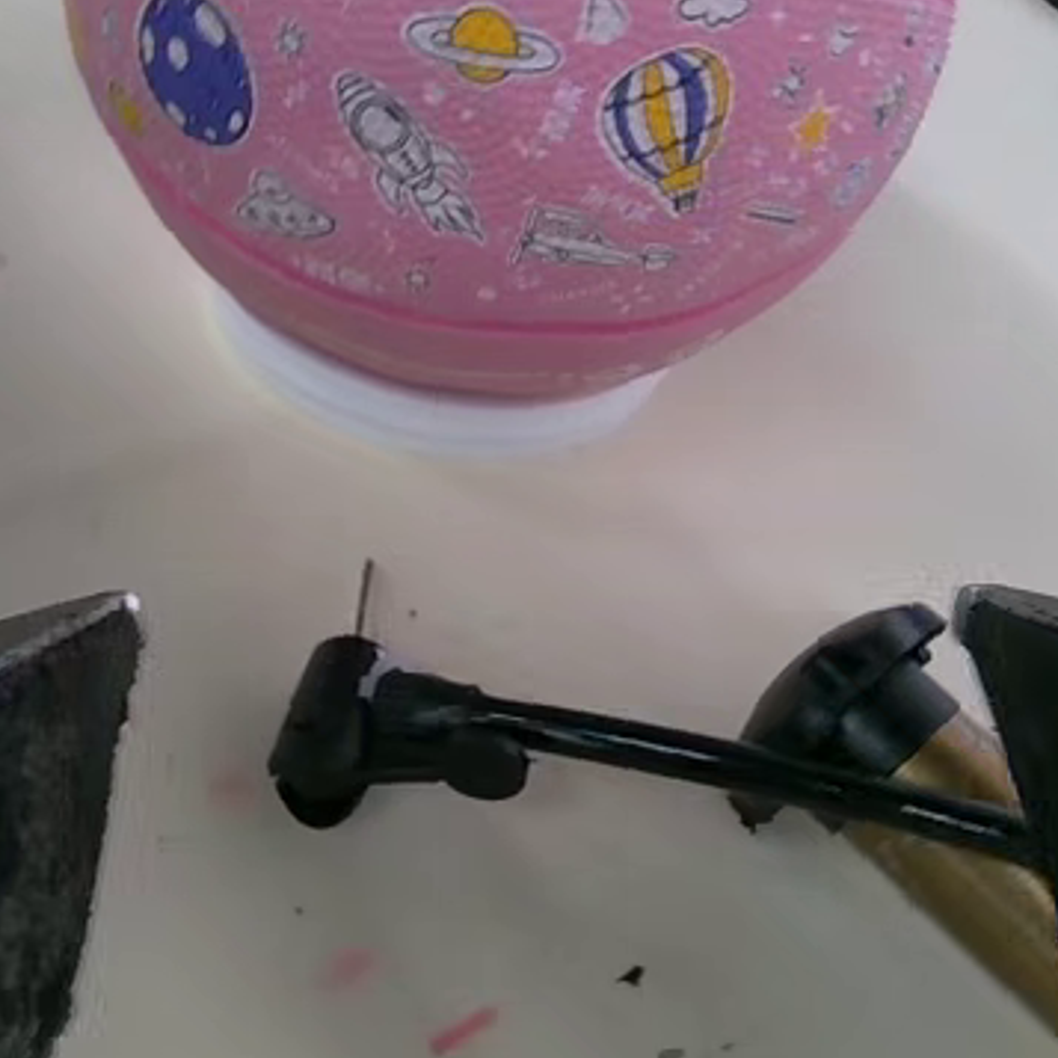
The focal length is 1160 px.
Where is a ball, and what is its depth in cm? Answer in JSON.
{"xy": [502, 125], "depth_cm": 17.5}
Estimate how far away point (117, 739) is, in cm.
9.7
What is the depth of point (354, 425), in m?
0.27
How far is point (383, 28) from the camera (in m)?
0.17
